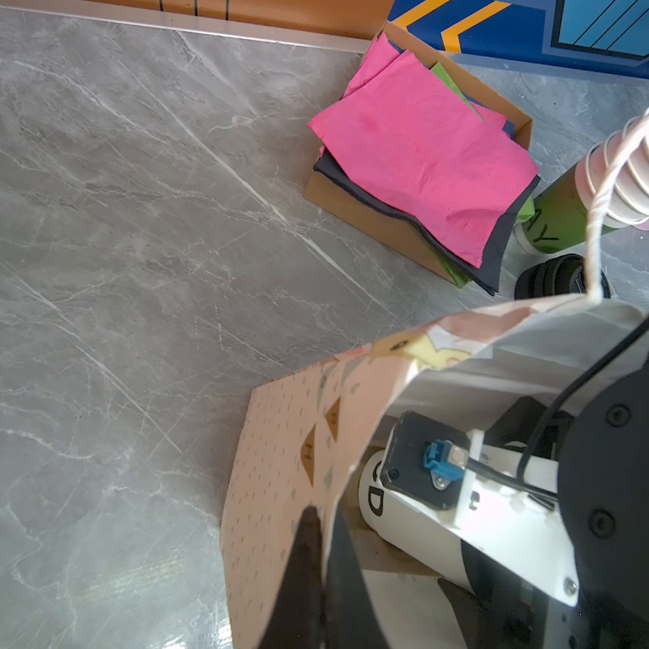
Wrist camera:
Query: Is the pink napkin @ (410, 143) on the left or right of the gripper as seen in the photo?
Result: Right
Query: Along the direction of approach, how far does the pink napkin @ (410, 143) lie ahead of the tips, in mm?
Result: 368 mm
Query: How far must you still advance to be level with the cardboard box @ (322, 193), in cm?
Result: 32.7 cm
